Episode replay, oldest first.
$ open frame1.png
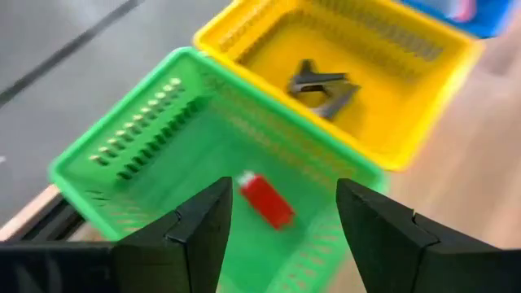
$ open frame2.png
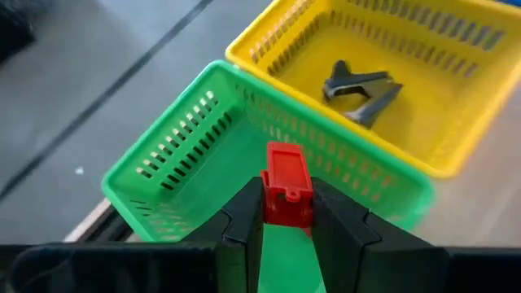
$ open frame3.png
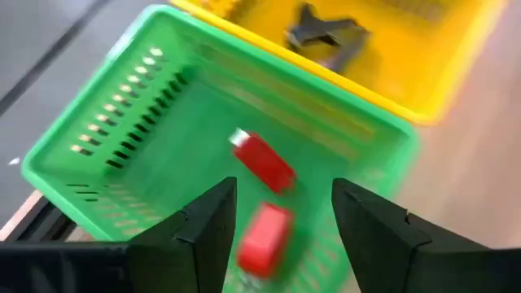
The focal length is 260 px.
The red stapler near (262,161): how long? Approximately 4.1 centimeters.
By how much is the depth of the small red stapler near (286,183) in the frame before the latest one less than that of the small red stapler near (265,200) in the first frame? 7.1 centimeters.
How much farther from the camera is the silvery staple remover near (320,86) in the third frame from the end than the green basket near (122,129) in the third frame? 4.1 centimeters.
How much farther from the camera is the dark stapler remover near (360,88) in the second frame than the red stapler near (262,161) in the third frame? 4.1 centimeters.
